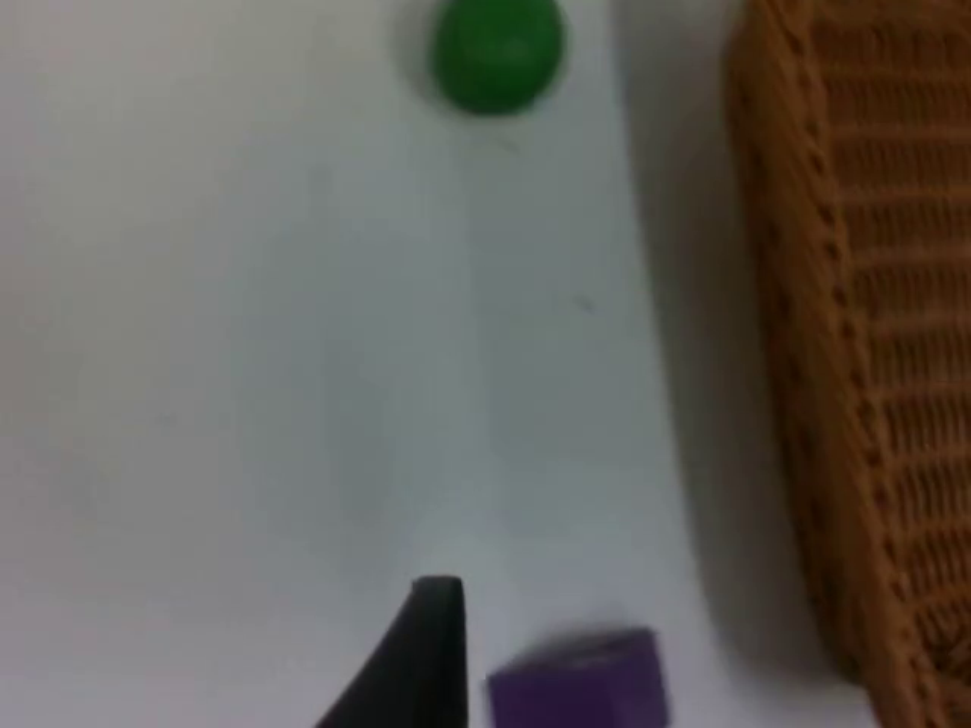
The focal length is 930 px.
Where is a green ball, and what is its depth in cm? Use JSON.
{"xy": [496, 52], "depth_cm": 28.4}
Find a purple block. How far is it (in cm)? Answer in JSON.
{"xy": [580, 684], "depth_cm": 26.7}
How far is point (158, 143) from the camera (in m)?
0.28
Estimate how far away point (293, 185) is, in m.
0.29
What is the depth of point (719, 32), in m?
0.35
